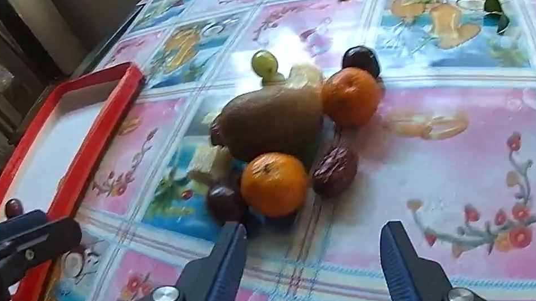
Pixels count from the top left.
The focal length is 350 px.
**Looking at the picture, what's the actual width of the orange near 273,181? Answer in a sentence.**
I'd say 3.6 cm.

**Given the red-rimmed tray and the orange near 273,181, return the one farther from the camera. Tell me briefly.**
Looks like the red-rimmed tray.

